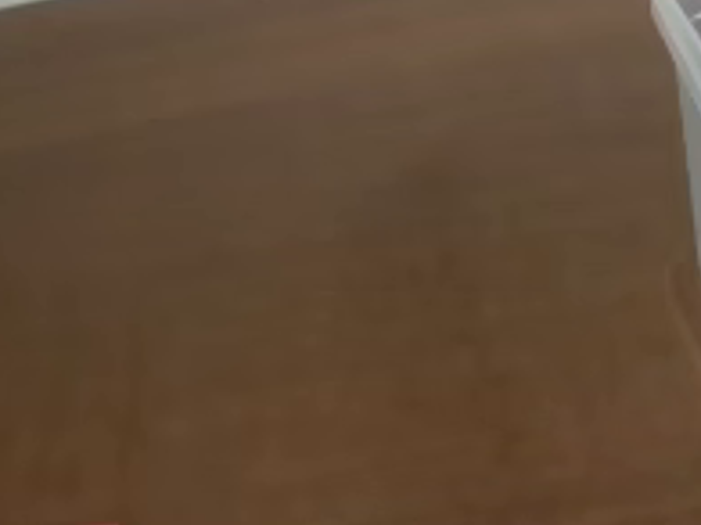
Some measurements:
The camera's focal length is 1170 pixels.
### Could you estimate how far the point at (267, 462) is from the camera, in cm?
33.1cm from the camera.

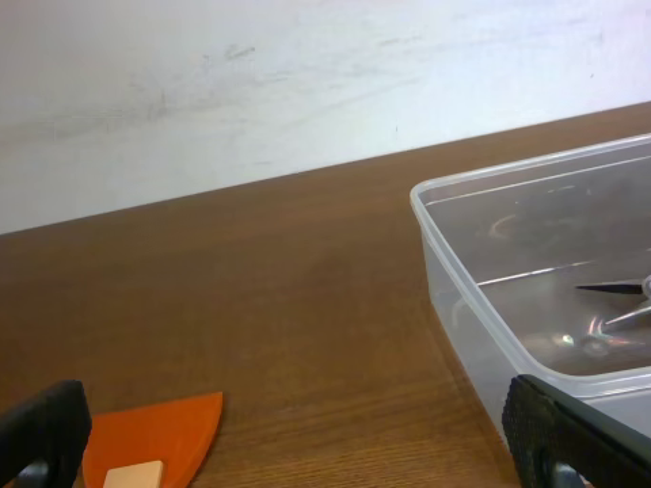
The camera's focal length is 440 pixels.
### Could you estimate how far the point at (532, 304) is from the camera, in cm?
33.9cm from the camera.

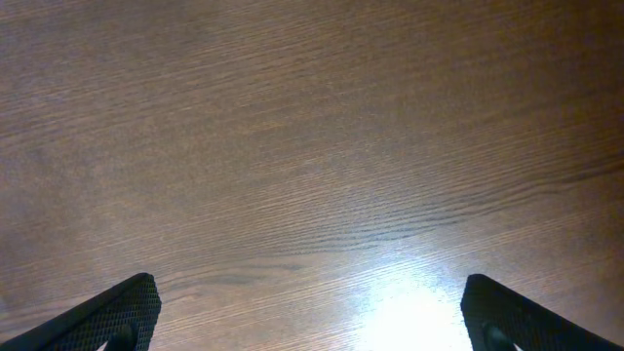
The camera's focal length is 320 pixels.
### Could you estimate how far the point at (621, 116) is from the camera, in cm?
31.3cm from the camera.

